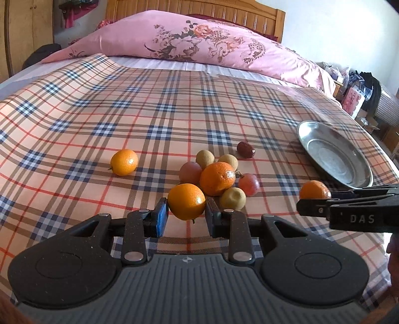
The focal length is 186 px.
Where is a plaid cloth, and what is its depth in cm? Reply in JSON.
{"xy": [174, 112], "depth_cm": 36.6}
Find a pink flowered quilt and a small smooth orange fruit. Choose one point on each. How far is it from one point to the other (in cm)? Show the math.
Pink flowered quilt: at (199, 42), depth ≈ 71.3 cm
Small smooth orange fruit: at (186, 201), depth ≈ 13.5 cm
Offset in the image plane ≈ 54.8 cm
Depth offset = 71.3 - 13.5 = 57.8 cm
Straight-line distance = sqrt(offset in the image plane^2 + depth offset^2) = sqrt(54.8^2 + 57.8^2) = 79.6 cm
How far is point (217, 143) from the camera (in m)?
0.299
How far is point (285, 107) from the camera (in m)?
0.455
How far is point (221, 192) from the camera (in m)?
0.207
